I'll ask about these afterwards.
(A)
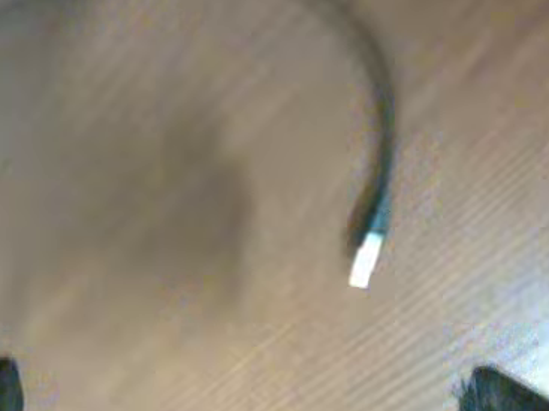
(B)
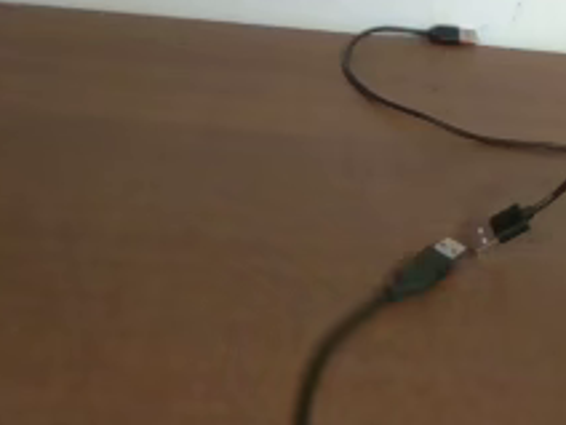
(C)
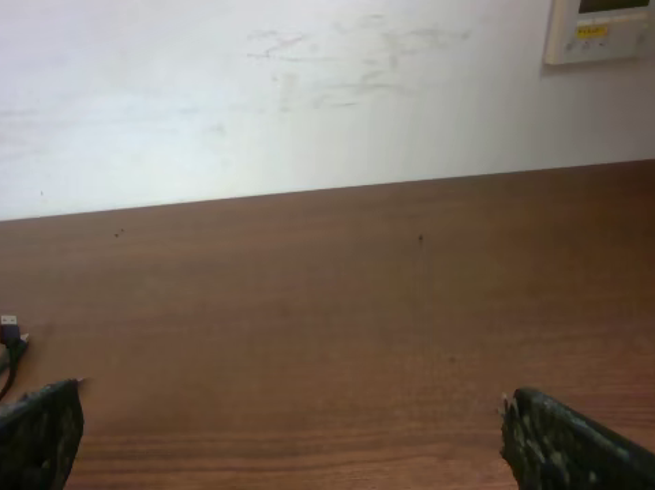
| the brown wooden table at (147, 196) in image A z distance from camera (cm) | 20.4 |
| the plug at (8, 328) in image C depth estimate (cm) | 36.6 |
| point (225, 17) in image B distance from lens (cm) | 62.1 |
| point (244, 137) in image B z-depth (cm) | 48.5 |
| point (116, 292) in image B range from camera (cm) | 37.5 |
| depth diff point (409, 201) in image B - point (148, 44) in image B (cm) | -13.7 |
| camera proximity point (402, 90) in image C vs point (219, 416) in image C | point (219, 416) in image C |
